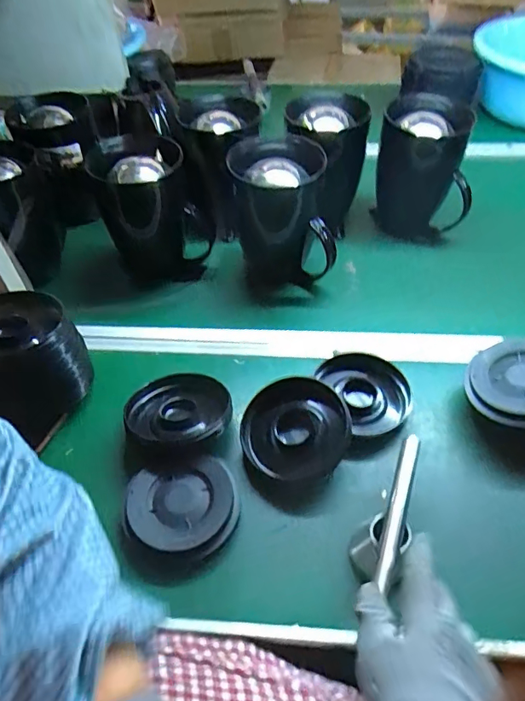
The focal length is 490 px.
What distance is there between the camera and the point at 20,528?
30.4 cm

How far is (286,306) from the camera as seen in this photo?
72.6 centimetres

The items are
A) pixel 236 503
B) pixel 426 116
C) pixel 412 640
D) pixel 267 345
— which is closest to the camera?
pixel 412 640

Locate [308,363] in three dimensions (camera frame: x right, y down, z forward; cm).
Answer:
(6.0, 1.7, 64.1)

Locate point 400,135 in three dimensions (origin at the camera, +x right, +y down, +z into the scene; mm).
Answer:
(213, -332, 749)

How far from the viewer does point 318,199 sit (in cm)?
76.2

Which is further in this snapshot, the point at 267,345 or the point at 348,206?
the point at 348,206

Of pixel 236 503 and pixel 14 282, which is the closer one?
pixel 236 503

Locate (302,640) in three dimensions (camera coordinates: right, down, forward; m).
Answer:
(0.036, 0.266, 0.444)

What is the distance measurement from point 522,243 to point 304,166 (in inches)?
15.15

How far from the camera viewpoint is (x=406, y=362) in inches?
25.17

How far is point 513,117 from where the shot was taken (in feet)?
3.543

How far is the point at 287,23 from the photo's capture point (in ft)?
5.674

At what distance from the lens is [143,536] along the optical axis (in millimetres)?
480

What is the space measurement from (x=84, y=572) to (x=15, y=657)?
0.052 m

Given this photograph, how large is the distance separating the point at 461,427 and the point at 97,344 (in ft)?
1.612

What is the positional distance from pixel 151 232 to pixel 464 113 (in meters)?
0.498

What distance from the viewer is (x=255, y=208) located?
24.30 inches

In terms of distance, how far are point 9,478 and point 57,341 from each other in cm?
26.0

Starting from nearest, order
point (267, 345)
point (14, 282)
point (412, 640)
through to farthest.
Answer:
1. point (412, 640)
2. point (14, 282)
3. point (267, 345)

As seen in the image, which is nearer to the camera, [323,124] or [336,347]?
[336,347]

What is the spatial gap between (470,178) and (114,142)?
21.40 inches

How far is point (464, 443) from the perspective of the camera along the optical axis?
573mm
